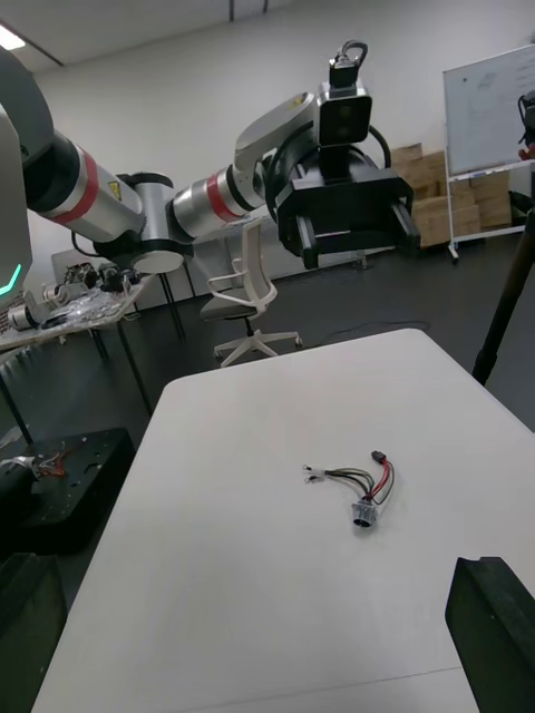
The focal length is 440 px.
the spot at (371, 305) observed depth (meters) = 3.47
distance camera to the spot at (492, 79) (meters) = 3.46
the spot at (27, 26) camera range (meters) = 3.30
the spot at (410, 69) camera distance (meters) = 4.03
